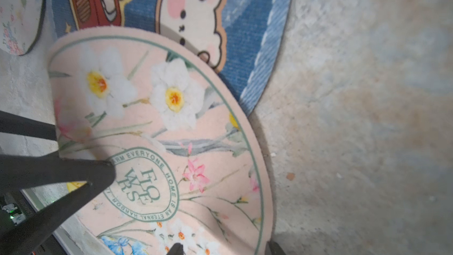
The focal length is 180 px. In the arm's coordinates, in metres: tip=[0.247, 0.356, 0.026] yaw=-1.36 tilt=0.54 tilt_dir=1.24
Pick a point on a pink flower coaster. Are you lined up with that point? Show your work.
Pink flower coaster: pixel (169, 144)
Spot straight below the gripper: (234, 236)
Gap right in the picture ≈ -0.039 m
Gap up in the picture ≈ 0.047 m
Picture right, in the arm's axes = (cos(yaw), sin(yaw)) = (cos(-1.36), sin(-1.36)) = (0.209, -0.978)
Picture up, in the arm's axes = (-sin(yaw), cos(yaw)) = (0.978, 0.209)
Move = gap right × picture right + gap up × picture up = -0.039 × (0.209, -0.978) + 0.047 × (0.978, 0.209) = (0.038, 0.048) m
Goal = tip + move = (0.247, 0.356) + (0.038, 0.048) = (0.285, 0.404) m
Distance to move = √(0.038² + 0.048²) = 0.061 m
Lined up (within 0.02 m)? 0.061 ≥ 0.02, so no
